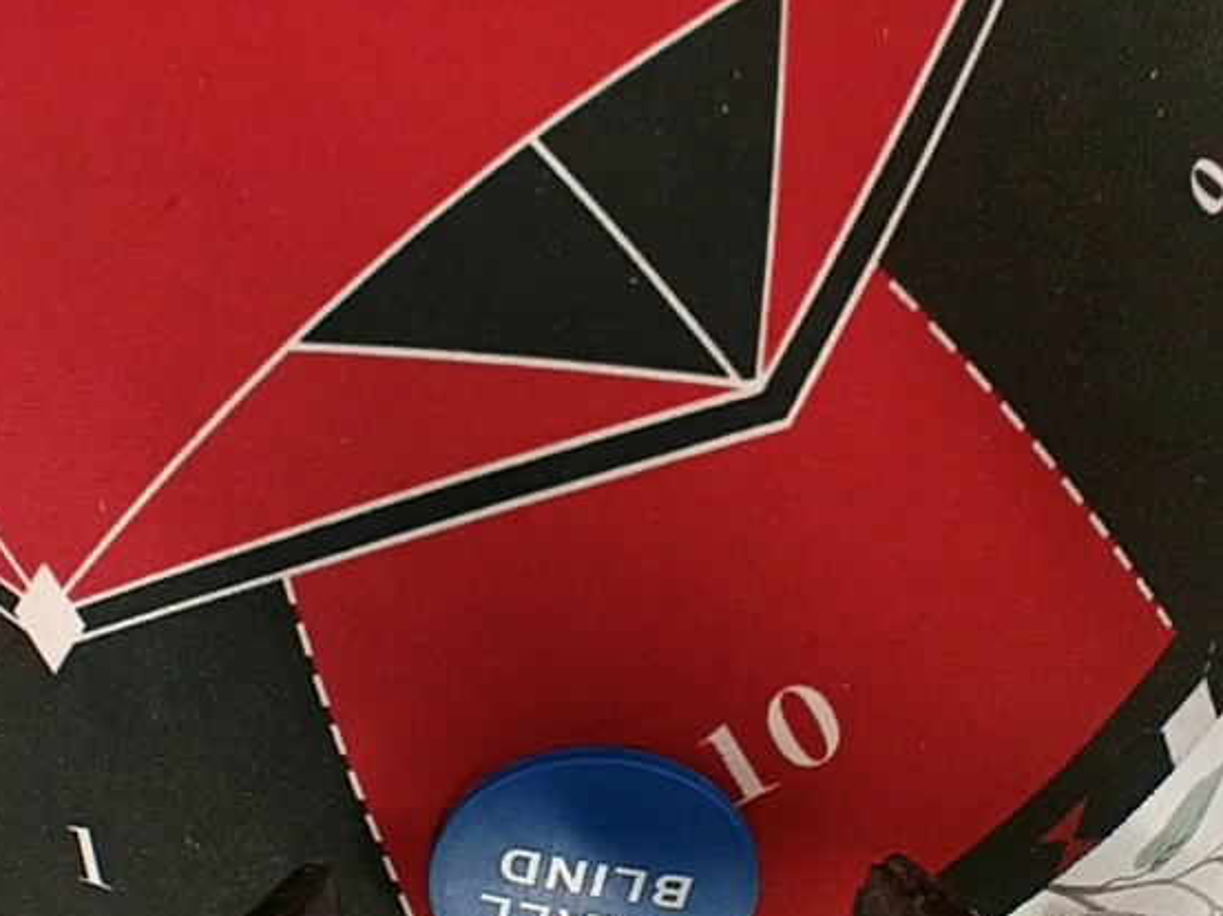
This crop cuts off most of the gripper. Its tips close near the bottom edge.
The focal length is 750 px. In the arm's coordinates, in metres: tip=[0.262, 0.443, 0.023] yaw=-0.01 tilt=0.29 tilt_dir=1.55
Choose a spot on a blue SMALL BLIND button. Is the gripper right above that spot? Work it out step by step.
Blue SMALL BLIND button: pixel (596, 877)
Spot straight below the gripper: (601, 880)
Gap right in the image ≈ 0.000 m
Gap up in the image ≈ 0.001 m
Image right, in the arm's axes = (cos(yaw), sin(yaw)) = (cos(-0.01), sin(-0.01)) = (1.000, -0.010)
Image up, in the arm's axes = (-sin(yaw), cos(yaw)) = (0.010, 1.000)
Move = gap right × image right + gap up × image up = 0.000 × (1.000, -0.010) + 0.001 × (0.010, 1.000) = (0.000, 0.001) m
Target = tip + move = (0.262, 0.443) + (0.000, 0.001) = (0.262, 0.444) m
Distance to move = √(0.000² + 0.001²) = 0.001 m
Lined up (within 0.02 m)? 0.001 < 0.02, so yes
